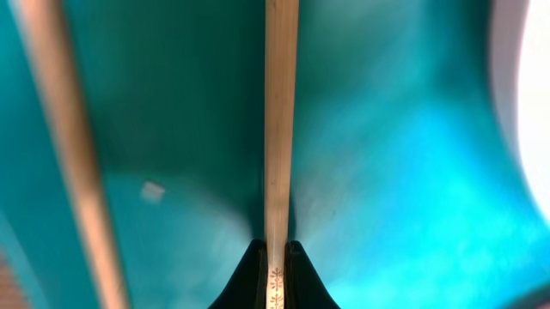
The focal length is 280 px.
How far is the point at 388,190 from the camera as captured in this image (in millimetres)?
93

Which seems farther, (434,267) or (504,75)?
(434,267)

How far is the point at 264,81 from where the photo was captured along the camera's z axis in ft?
0.242

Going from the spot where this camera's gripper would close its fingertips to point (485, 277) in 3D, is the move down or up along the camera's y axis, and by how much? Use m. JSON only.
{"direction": "down", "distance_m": 0.018}

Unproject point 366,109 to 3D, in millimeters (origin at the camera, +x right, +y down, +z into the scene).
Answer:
(26, -13, 79)

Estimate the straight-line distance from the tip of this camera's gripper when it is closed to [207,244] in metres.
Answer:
0.024

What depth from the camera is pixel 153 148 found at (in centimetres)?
8.1

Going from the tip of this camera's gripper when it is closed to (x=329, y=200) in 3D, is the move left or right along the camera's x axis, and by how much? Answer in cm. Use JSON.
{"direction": "right", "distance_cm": 1.9}

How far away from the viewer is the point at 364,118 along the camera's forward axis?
8.0cm

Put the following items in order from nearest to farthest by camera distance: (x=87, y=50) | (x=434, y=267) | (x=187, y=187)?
(x=87, y=50) < (x=187, y=187) < (x=434, y=267)

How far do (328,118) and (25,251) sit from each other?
4.21 inches

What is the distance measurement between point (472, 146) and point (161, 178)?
0.097 metres

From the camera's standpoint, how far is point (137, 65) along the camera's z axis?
7.0 centimetres

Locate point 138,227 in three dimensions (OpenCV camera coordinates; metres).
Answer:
(-0.046, 0.024, 0.093)

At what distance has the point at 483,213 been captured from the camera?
3.93 inches

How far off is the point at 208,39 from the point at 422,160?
0.238 ft

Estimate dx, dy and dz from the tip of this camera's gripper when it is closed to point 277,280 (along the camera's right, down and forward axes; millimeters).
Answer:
(1, 13, 9)

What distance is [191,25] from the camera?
6.7cm

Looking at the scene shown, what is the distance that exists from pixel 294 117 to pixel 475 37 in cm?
5.1

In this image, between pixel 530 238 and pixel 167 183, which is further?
pixel 530 238

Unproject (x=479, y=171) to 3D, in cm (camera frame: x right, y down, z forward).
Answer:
(6.7, 0.5, 9.1)

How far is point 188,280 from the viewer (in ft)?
0.351

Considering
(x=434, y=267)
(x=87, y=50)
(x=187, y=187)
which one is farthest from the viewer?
(x=434, y=267)

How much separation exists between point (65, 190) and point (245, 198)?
5.4 cm

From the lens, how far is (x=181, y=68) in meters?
0.071

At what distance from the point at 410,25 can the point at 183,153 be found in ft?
0.229

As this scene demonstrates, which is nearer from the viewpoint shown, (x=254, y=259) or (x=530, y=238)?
(x=254, y=259)
